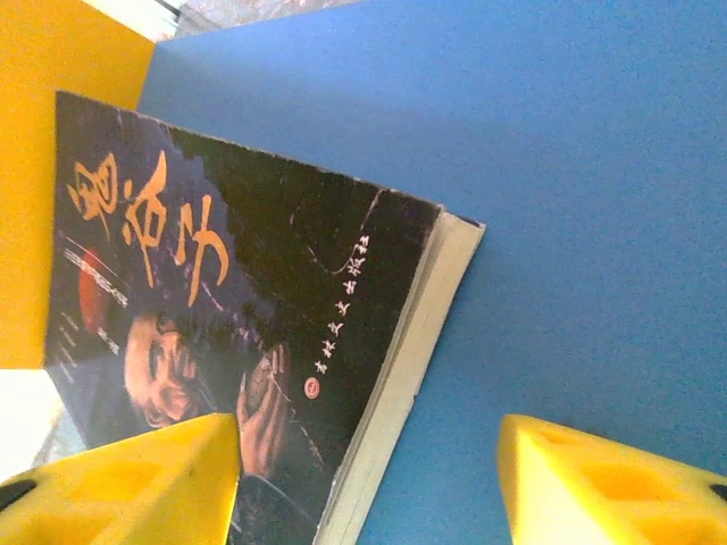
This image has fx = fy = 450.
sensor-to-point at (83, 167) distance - 211 millimeters
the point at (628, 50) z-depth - 98 millimeters
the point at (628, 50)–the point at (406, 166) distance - 60 millimeters
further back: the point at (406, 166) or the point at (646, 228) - the point at (406, 166)
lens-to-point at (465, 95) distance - 123 millimeters
